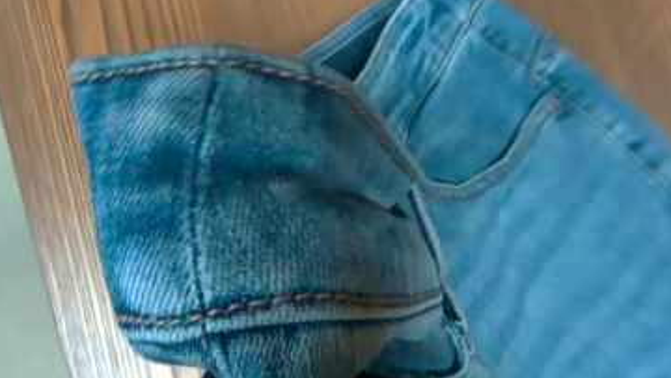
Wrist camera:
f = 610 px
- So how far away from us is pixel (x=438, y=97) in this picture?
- about 35.9 cm
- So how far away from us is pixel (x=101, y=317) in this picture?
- about 35.7 cm
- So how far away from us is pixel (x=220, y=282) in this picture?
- about 8.0 cm
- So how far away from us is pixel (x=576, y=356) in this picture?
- about 35.2 cm
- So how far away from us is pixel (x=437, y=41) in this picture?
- about 35.8 cm
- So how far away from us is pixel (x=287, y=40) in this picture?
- about 36.2 cm
